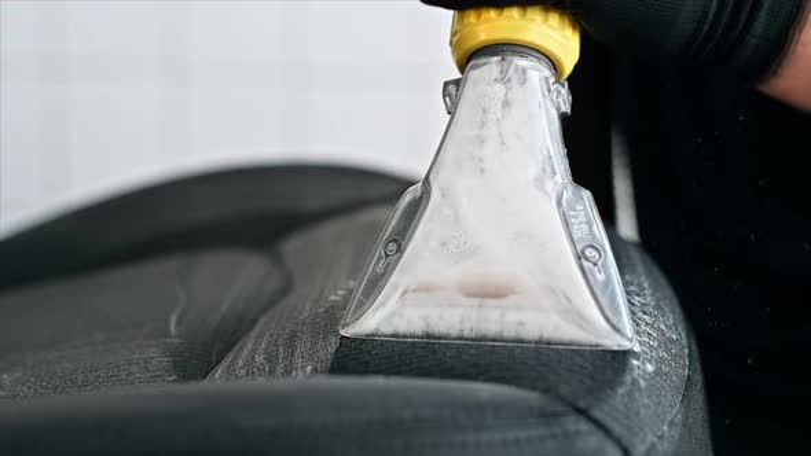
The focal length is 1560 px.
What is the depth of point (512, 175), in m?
0.586
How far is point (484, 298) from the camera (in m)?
0.570
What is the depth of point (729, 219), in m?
0.766
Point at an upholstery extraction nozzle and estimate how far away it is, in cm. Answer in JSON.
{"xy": [498, 209], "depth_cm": 58.1}
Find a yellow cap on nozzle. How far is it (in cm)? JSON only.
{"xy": [517, 32], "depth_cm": 60.1}
